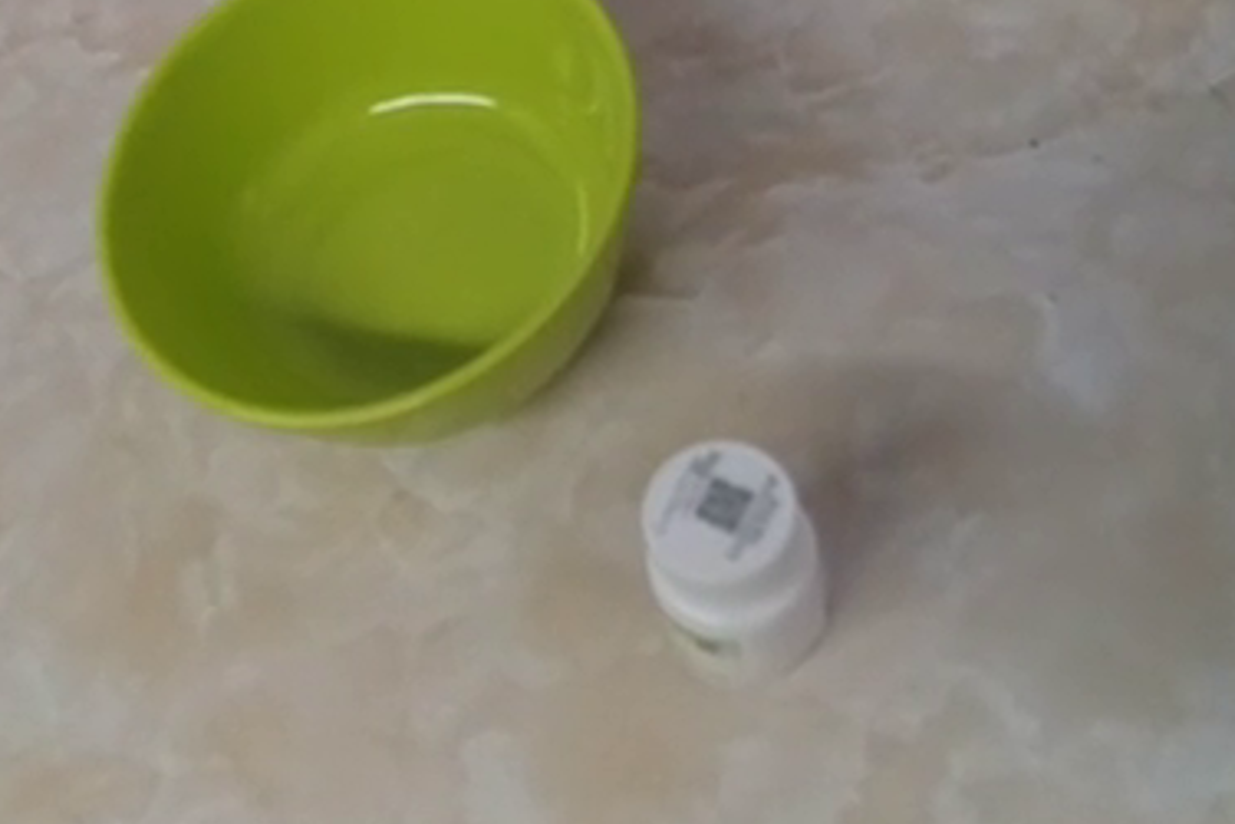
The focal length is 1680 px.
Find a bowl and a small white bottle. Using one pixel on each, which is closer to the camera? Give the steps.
Bowl: pixel (367, 192), depth ≈ 37.1 cm
Small white bottle: pixel (726, 532), depth ≈ 26.7 cm
Compare the depths: 26.7 < 37.1
Closer: small white bottle
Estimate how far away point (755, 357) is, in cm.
33.4
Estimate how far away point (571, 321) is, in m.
0.305
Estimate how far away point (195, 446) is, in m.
0.365
